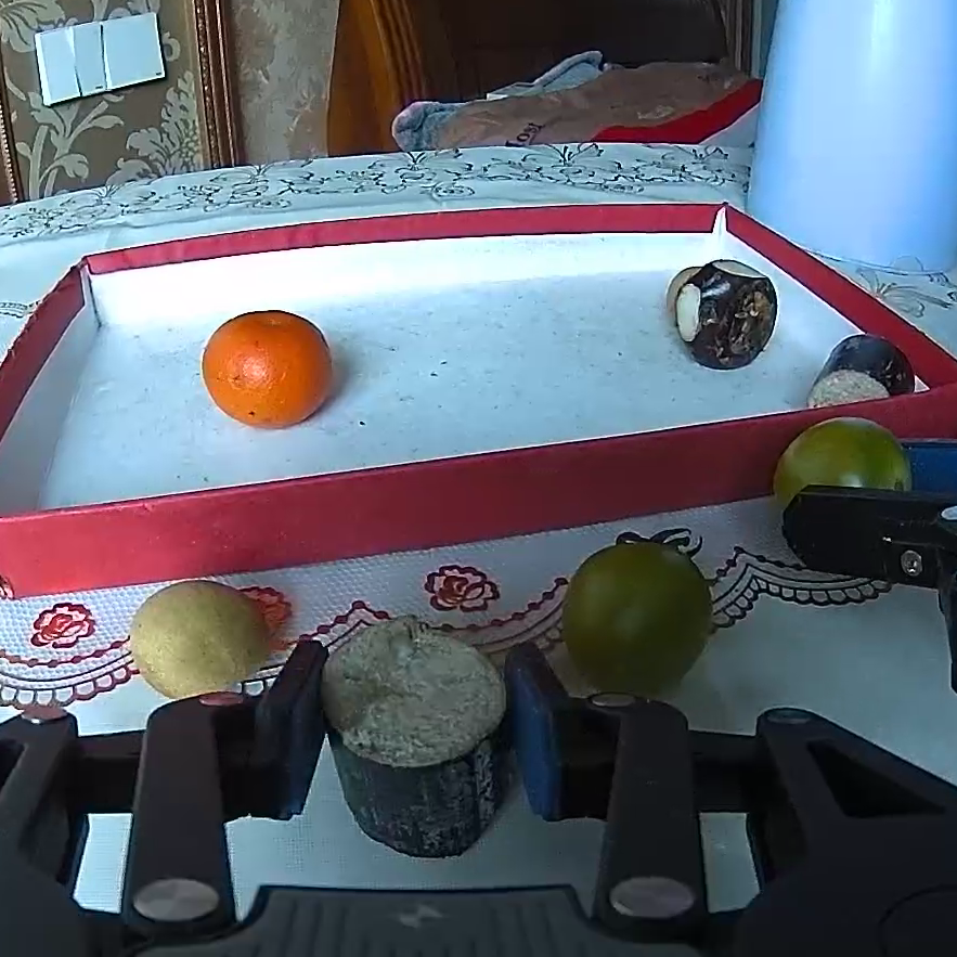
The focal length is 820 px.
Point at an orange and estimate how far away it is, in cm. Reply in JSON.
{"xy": [264, 364], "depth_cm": 25.7}
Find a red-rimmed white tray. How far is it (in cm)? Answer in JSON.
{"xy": [518, 384], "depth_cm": 29.4}
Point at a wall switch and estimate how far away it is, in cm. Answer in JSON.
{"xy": [132, 41], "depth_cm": 86.7}
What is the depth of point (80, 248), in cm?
45.5
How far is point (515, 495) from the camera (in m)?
0.21
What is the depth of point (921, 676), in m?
0.17
